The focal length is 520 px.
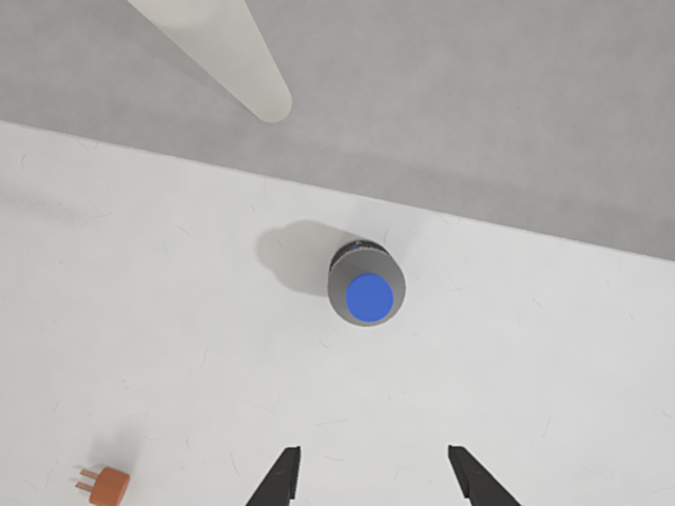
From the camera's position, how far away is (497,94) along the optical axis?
3.733 ft

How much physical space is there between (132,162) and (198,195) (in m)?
0.060

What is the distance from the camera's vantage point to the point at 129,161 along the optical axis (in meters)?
0.430

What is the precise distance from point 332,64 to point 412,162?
0.904ft

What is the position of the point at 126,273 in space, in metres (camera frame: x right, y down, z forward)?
(-0.180, 0.017, 0.442)

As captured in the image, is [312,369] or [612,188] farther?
[612,188]

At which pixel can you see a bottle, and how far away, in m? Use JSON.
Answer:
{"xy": [365, 284], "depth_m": 0.327}

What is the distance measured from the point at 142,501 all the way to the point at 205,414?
0.329 ft

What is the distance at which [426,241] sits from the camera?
1.439ft

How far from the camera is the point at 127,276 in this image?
0.442 m

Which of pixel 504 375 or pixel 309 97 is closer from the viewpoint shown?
pixel 504 375

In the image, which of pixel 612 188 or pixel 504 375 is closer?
pixel 504 375

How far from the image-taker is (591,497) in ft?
1.532

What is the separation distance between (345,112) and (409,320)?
0.788 m

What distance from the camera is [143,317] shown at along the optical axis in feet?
1.465

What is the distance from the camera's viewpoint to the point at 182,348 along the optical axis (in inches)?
17.71

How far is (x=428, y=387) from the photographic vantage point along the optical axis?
454 mm

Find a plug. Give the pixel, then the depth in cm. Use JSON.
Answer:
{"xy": [105, 486], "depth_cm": 44.1}

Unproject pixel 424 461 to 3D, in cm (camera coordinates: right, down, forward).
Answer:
(7.7, 18.5, 46.3)
